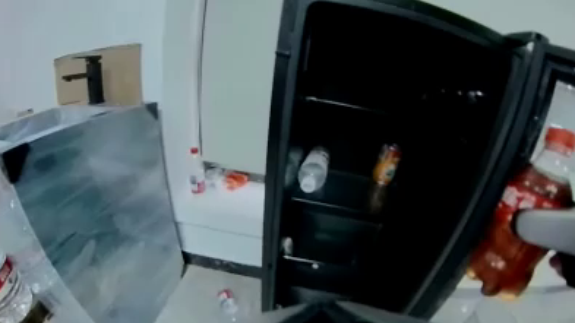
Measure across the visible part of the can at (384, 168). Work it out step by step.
Physical size: about 12.1 cm
Endpoints: (379, 184), (394, 145)
Size in the image = sqrt((394 - 379)^2 + (184 - 145)^2) = 42 px
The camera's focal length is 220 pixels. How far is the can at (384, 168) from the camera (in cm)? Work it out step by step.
Distance = focal length * physical size / size in the image = 220 * 12.1 / 42 = 63.4 cm
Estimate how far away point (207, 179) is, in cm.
106.5
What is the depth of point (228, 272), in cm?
109.3
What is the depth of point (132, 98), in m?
0.66
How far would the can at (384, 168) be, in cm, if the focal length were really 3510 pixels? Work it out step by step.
Distance = focal length * physical size / size in the image = 3510 * 12.1 / 42 = 1011.2 cm
